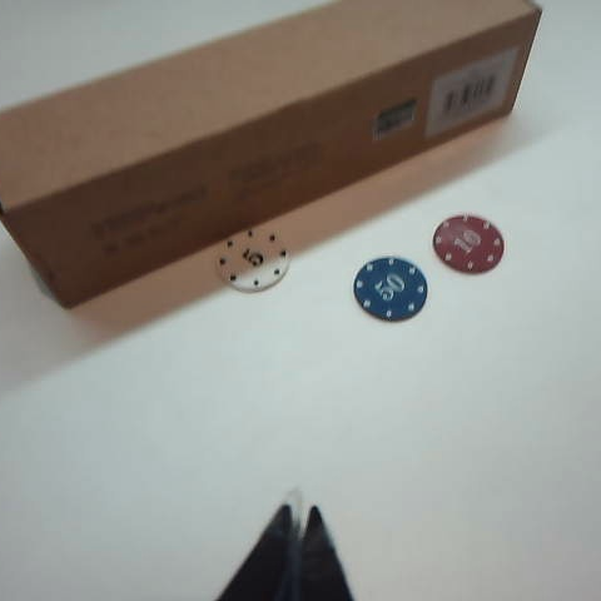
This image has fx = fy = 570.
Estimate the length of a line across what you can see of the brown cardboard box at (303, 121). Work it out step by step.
Real size ~ 28.9 cm
Opposite edges: (0, 220), (530, 48)
Size in pixels = sqrt((530 - 0)**2 + (220 - 48)**2) = 557 px
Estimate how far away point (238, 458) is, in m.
0.245
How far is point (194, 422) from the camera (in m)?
0.254
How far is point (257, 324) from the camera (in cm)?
28.1
